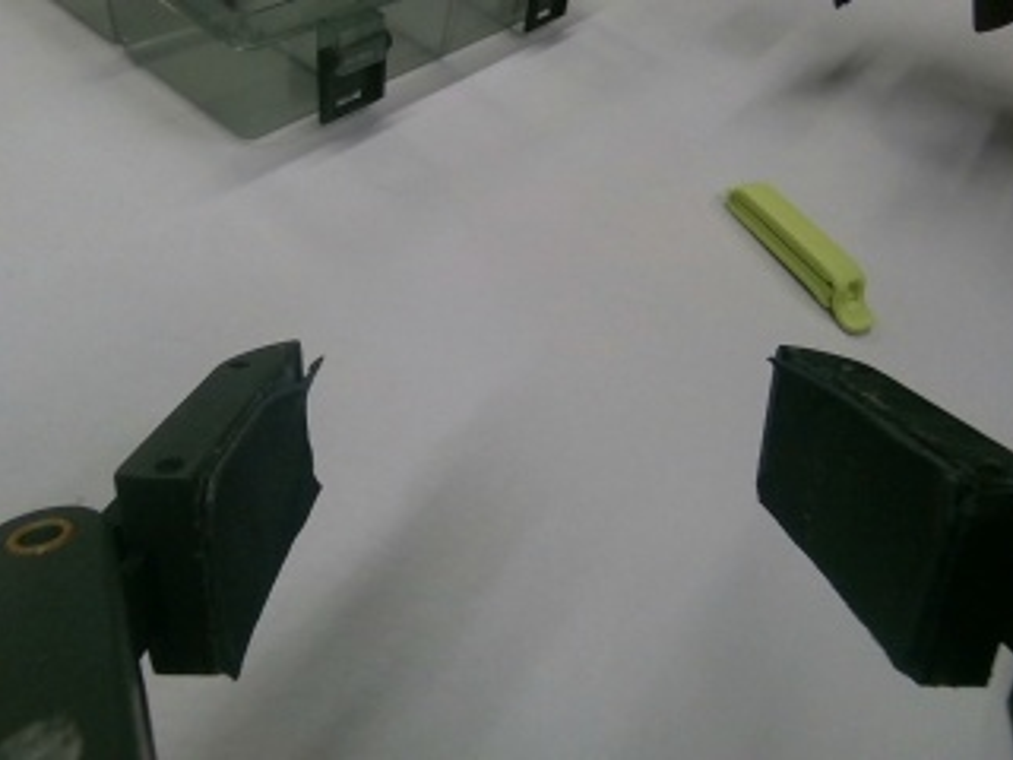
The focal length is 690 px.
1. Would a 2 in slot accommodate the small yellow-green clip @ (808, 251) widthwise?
Yep.
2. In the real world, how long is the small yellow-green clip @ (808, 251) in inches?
~2.4 in.
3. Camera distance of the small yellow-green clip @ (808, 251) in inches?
~8.7 in.
